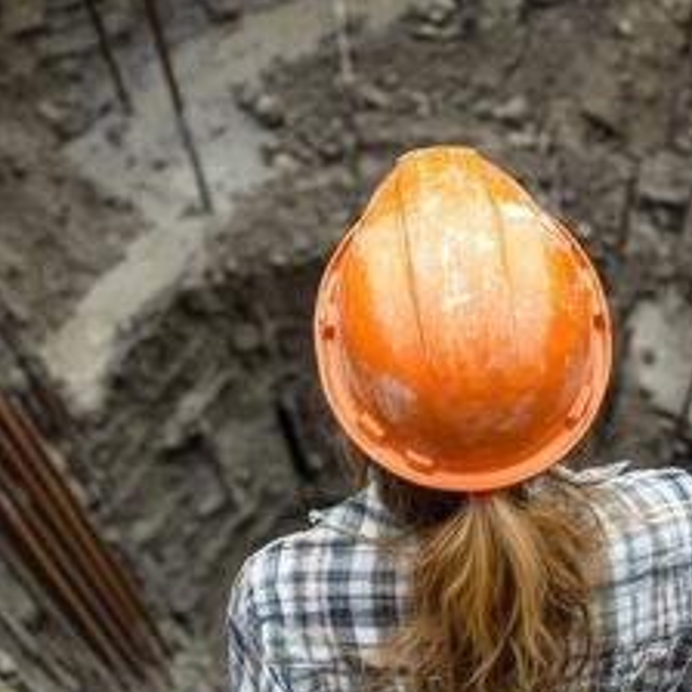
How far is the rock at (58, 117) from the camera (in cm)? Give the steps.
Edges: (40, 99), (78, 134)
Physical span ≈ 32.0 cm
Apparent span = √((78 − 40)² + (134 − 99)²) = 52 px
Focal length ≈ 1000 px
Distance from the camera = focal length × physical span ÷ apparent span = 1000 × 32.0 ÷ 52 = 615.4 cm
